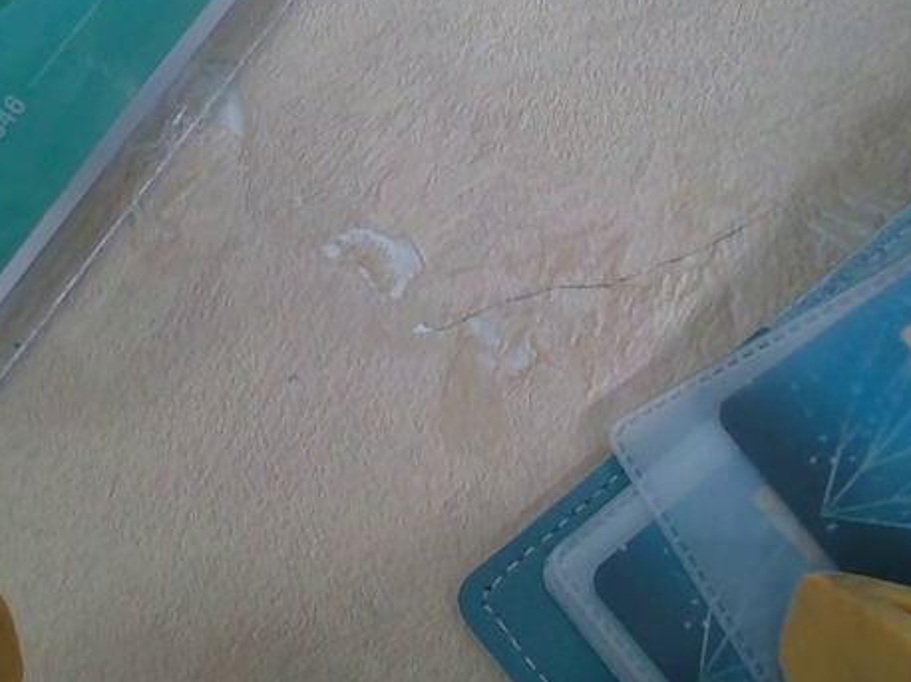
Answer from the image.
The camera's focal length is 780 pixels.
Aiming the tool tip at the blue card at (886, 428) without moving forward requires 5.9 centimetres right and 2.1 centimetres up.
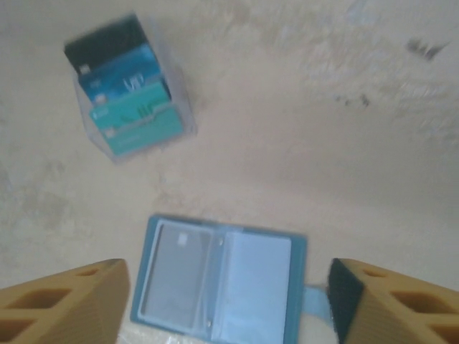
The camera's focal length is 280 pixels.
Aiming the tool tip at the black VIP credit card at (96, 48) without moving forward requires 14.4 centimetres left and 5.4 centimetres up.
